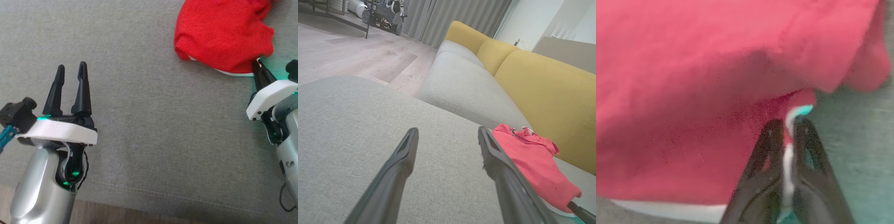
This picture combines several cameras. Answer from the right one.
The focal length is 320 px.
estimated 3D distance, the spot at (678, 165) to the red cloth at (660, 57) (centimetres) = 3.1
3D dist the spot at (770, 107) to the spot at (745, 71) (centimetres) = 1.7
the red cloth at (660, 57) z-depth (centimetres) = 8.7
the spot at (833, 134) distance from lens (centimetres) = 10.0
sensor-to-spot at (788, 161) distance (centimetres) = 8.4
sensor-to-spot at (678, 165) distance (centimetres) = 9.6
